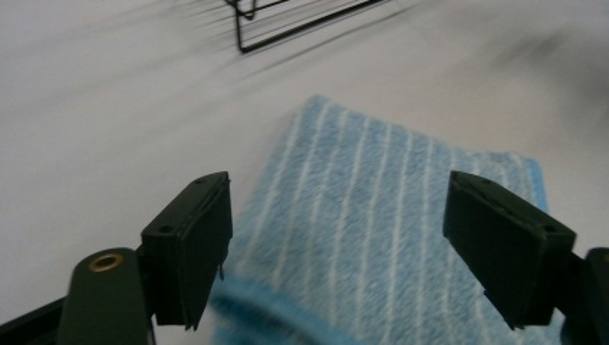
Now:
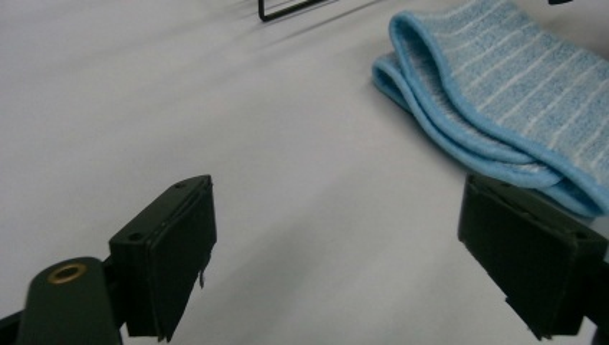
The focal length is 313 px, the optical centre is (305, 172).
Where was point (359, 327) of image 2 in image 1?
out of view
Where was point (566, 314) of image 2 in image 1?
on the gripper
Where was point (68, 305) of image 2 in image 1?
on the gripper
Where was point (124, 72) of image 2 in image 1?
[107, 106]
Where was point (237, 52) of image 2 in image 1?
[217, 84]
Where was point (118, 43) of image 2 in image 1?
[101, 77]
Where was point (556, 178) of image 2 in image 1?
hidden
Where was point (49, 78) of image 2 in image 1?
[33, 113]
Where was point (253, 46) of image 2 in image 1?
[232, 78]
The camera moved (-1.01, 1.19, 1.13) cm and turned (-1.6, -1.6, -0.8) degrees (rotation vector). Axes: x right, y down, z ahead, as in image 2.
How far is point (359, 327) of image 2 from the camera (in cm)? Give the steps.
Match in image 1: out of view, so can't triangulate
Depth by eye ≈ 13.4 cm
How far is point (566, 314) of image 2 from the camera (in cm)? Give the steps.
Match in image 1: it moves with the camera, so can't triangulate
Depth by eye ≈ 6.6 cm
